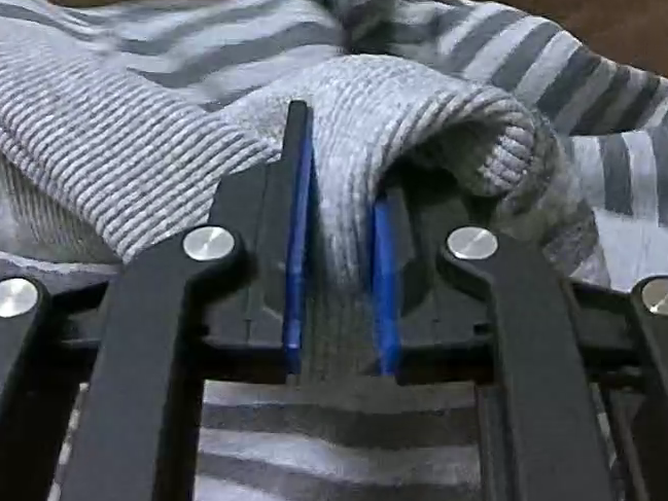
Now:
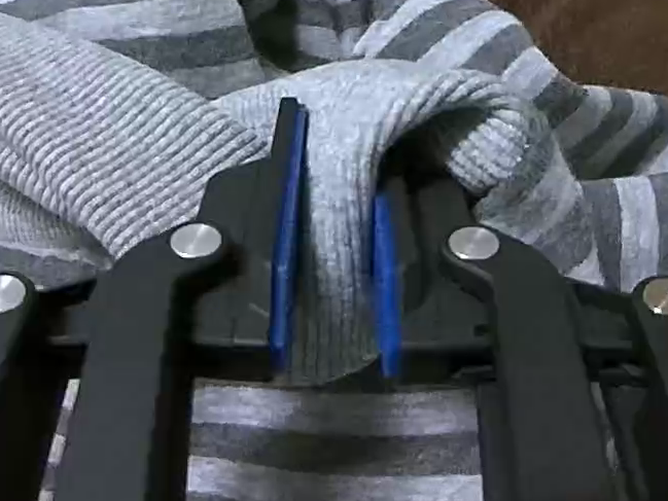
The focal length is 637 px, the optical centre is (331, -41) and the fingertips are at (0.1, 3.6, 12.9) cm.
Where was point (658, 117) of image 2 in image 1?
[647, 84]
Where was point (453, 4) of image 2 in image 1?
[497, 16]
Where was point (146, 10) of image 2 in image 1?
[261, 40]
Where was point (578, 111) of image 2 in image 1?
[590, 81]
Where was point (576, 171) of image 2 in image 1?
[589, 124]
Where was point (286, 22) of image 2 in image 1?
[381, 42]
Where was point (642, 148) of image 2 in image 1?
[640, 109]
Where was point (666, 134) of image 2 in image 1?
[654, 99]
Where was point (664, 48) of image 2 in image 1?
[649, 45]
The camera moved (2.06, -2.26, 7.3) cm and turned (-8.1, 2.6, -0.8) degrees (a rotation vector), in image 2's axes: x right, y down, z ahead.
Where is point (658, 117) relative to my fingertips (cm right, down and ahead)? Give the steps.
Match in image 1: (647, 84)
Lens distortion: noticeable, but triangulation still works here
With the camera's turn undone = (647, 84) rotated by (8.1, -2.6, 0.8) degrees = (605, -5)
Parallax in y = -5 - 117 = -122 px
Pixels from centre = -5 - (-41) = 36 px
Depth = (focal length * move down - pixels from centre * move ahead) / parallax = (637 * (-2.26) - 36 * 7.3) / (-122) = (-1439.62 - 262.8) / (-122) = -1702.42 / (-122) = 14.0 cm
Right of the camera: about 8.2 cm
Down from the camera: about 3.9 cm
Offset = (right, down, depth) - fingertips = (8.2, 3.9, 14.0) - (0.1, 3.6, 12.9) = (8.1, 0.3, 1.1) cm
Between the fingers? no
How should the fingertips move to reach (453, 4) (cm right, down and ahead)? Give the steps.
Match in image 1: (497, 16)
Lens distortion: small
With the camera's turn undone = (497, 16) rotated by (8.1, -2.6, 0.8) degrees = (466, -72)
Parallax in y = -72 - 4 = -76 px
Pixels from centre = -72 - (-41) = -31 px
Depth = (focal length * move down - pixels from centre * move ahead) / parallax = (637 * (-2.26) - (-31) * 7.3) / (-76) = (-1439.62 - (-226.3)) / (-76) = -1213.32 / (-76) = 16.0 cm
Right of the camera = (x - centre x) * depth / focal length = (453 - 331) * 16.0 / 637 = 3.1 cm
Down from the camera = (y - centre y) * depth / focal length = (4 - (-41)) * 16.0 / 637 = 1.1 cm
Offset = (right, down, depth) - fingertips = (3.1, 1.1, 16.0) - (0.1, 3.6, 12.9) = (3.0, -2.5, 3.1) cm
Between the fingers? no
